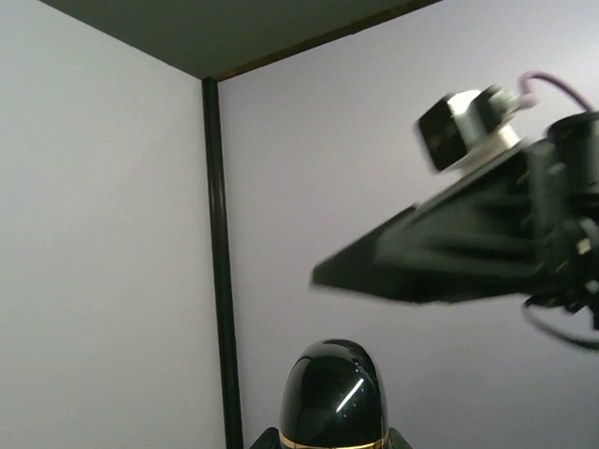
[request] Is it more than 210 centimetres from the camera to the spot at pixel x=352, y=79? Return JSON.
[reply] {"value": false}
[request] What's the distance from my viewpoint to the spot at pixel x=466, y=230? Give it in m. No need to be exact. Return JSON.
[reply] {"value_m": 0.18}
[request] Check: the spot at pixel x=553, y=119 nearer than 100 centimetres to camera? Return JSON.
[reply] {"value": true}
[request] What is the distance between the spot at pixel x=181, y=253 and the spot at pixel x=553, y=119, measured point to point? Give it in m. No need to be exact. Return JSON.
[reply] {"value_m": 0.76}
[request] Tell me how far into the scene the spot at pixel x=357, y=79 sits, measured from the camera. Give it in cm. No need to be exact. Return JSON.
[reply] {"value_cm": 83}
